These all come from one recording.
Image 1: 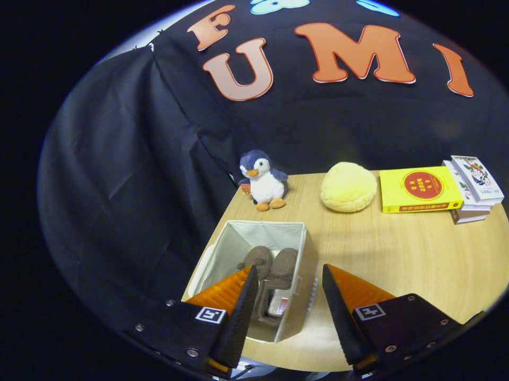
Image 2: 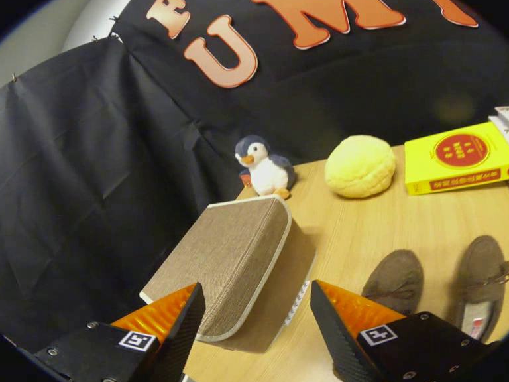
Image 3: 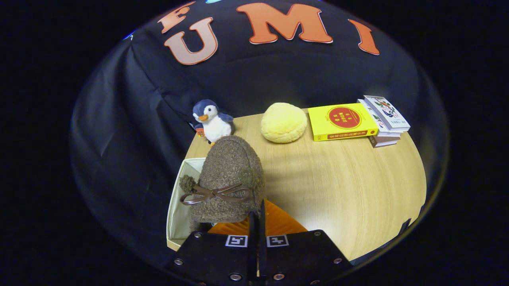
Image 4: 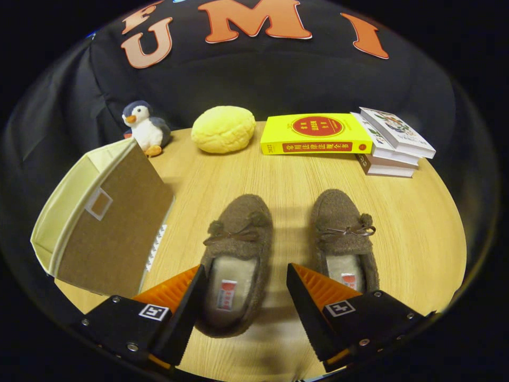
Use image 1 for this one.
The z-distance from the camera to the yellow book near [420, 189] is 33.3 centimetres.
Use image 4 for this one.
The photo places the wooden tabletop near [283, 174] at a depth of 36.1 centimetres.
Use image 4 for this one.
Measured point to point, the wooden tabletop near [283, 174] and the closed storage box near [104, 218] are 33.2 centimetres apart.
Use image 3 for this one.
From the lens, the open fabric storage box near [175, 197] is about 24.0 centimetres away.
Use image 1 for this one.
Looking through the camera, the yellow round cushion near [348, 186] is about 40.4 centimetres away.
